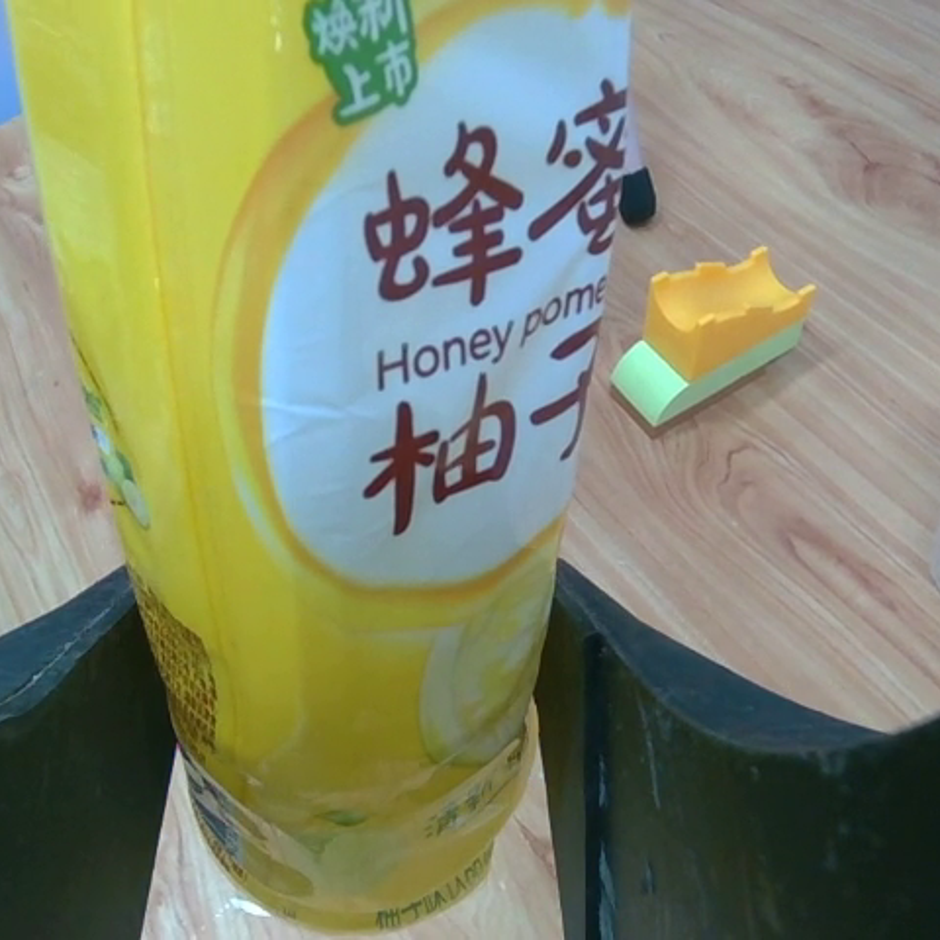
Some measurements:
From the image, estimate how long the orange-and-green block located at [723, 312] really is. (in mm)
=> approx. 82 mm
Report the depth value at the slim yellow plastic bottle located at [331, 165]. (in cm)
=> approx. 5.9 cm
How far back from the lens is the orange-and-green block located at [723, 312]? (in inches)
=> approx. 13.2 in
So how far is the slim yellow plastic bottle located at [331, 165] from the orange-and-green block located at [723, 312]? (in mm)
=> approx. 310 mm
